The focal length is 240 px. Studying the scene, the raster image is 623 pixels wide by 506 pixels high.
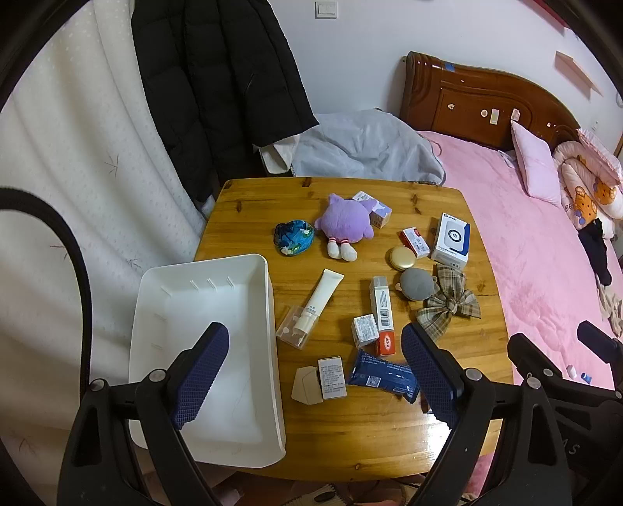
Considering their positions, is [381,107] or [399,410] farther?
[381,107]

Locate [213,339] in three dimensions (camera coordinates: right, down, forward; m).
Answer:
(-0.045, 0.035, 0.095)

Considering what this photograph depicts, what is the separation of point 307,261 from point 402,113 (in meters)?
0.930

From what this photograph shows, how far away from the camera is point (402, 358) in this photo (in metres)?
0.350

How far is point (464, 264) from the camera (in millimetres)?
410

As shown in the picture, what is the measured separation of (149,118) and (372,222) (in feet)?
1.683

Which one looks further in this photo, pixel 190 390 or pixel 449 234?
pixel 449 234

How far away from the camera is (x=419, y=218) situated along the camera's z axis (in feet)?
1.652

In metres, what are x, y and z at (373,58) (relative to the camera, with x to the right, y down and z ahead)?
(0.253, -0.866, 0.730)

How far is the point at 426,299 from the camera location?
1.313 ft

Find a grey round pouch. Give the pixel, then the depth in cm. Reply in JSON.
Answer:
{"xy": [417, 284], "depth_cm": 39.7}

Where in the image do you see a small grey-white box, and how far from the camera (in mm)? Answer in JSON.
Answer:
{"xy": [365, 330], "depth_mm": 340}

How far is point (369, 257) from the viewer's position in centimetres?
45.3

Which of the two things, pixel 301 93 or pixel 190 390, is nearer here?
pixel 190 390

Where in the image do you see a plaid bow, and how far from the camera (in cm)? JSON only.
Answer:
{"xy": [448, 306], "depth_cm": 36.2}

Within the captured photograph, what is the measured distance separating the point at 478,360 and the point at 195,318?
0.528m

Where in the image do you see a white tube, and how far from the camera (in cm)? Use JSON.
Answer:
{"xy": [321, 300], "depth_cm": 39.3}

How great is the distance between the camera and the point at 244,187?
0.576 meters

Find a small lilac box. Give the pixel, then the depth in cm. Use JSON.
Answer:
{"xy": [374, 206], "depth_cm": 47.1}

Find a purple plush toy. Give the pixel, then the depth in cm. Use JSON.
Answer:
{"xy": [347, 224], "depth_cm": 43.0}

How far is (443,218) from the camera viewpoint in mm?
466

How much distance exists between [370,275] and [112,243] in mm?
474

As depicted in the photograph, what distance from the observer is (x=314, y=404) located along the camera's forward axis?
1.042 feet
